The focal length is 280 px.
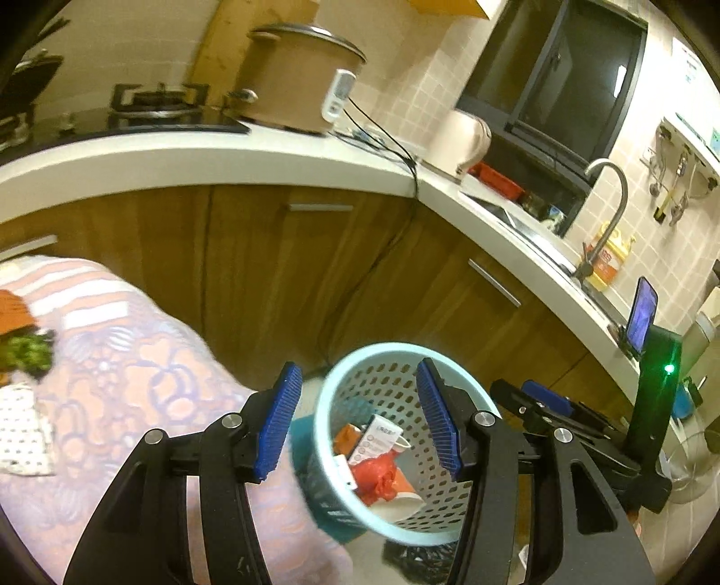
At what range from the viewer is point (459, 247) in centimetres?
55.6

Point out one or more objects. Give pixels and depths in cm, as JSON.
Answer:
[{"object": "floral cloth", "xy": [149, 383], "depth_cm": 15.5}]

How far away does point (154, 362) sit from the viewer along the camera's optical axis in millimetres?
169

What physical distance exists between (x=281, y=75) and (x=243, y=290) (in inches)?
16.62

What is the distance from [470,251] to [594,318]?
0.972 ft

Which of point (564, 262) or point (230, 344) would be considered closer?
point (230, 344)

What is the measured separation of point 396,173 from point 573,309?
0.426 m

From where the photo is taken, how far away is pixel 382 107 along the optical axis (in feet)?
3.079

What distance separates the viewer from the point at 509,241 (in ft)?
1.519

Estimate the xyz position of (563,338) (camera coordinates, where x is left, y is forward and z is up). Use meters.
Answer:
(-0.392, 0.422, -0.077)

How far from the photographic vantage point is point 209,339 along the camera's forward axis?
0.495 metres

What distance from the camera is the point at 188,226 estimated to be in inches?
12.56

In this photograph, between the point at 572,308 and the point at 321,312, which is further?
the point at 321,312

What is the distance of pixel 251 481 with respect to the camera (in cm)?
6.0

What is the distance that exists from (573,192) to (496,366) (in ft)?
2.551

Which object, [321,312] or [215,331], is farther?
[321,312]

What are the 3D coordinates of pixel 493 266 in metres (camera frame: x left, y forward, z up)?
(-0.268, 0.507, 0.065)

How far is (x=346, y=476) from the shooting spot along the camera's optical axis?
31.8cm
